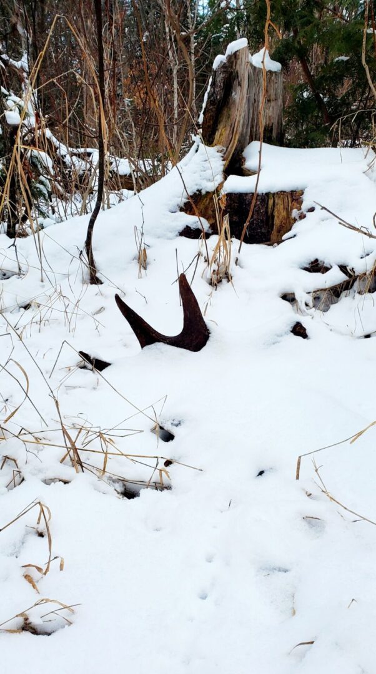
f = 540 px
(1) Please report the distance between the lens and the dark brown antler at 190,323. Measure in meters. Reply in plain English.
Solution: The range from the camera to the dark brown antler at 190,323 is 1.447 m.
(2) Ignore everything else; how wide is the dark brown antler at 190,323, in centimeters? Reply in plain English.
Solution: In reality, the dark brown antler at 190,323 is 22.0 cm wide.
